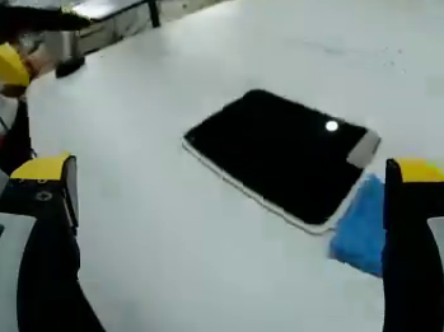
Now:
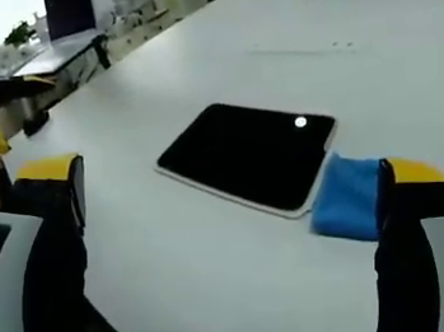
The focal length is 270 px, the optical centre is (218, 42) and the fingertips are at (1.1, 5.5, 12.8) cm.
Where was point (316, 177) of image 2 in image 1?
[346, 195]
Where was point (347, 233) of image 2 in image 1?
[366, 265]
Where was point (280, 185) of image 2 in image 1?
[305, 193]
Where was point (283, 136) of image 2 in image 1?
[317, 140]
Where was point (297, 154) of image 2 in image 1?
[328, 163]
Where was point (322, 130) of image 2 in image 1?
[350, 138]
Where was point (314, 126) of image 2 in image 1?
[342, 132]
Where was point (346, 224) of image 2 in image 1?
[367, 255]
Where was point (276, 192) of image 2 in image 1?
[300, 200]
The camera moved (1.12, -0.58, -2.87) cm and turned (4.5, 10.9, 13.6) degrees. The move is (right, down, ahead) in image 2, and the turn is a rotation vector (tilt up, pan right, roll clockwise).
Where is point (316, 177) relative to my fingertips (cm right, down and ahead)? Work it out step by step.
In image 1: (346, 195)
Lens distortion: too large to triangulate
Depth by eye ≈ 26.6 cm
Right of the camera ≈ 11.1 cm
Down from the camera ≈ 15.4 cm
From the fingertips = (right, down, depth) - fingertips = (11.1, 15.4, 26.6) - (1.1, 5.5, 12.8) = (10.0, 9.9, 13.8) cm
Between the fingers? no
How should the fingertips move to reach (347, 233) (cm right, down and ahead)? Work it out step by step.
In image 1: (366, 265)
Lens distortion: too large to triangulate
Depth by eye ≈ 18.5 cm
Right of the camera ≈ 12.2 cm
Down from the camera ≈ 18.0 cm
From the fingertips = (right, down, depth) - fingertips = (12.2, 18.0, 18.5) - (1.1, 5.5, 12.8) = (11.1, 12.5, 5.7) cm
Between the fingers? no
